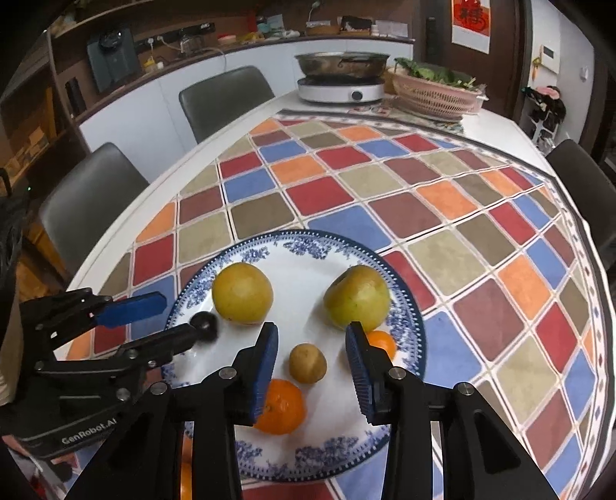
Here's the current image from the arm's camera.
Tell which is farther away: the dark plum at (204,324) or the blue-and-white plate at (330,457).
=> The dark plum.
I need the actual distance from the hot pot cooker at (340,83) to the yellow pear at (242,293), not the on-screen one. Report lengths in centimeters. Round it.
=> 58 centimeters.
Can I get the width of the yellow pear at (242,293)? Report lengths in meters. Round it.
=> 0.05 meters.
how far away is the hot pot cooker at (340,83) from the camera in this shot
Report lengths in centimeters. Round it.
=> 46 centimeters.
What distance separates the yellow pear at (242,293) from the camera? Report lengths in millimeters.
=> 163 millimeters.
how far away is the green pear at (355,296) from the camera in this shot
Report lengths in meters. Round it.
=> 0.15 meters.
